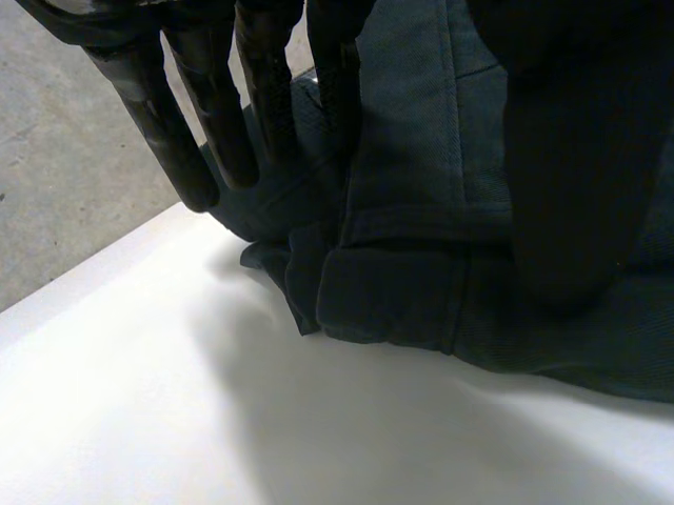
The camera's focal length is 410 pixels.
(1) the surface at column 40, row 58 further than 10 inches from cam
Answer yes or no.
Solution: yes
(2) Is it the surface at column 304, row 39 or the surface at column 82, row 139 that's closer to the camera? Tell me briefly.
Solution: The surface at column 82, row 139 is in front.
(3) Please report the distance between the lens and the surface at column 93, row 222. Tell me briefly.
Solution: The camera is 19.1 inches from the surface at column 93, row 222.
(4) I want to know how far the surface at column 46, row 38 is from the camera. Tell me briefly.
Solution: Around 16.8 inches.
